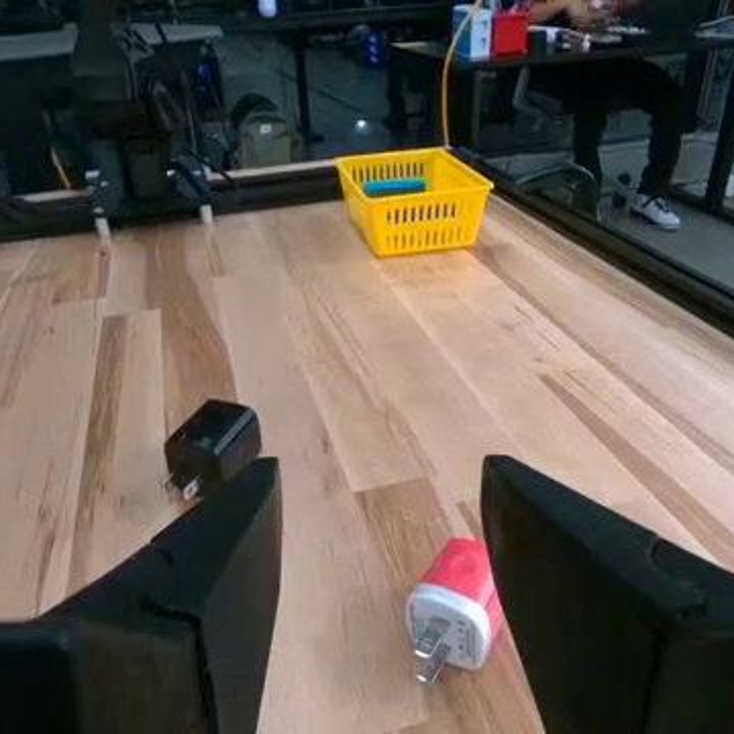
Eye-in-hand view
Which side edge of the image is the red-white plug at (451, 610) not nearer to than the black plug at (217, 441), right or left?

left

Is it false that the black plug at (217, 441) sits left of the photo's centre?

no

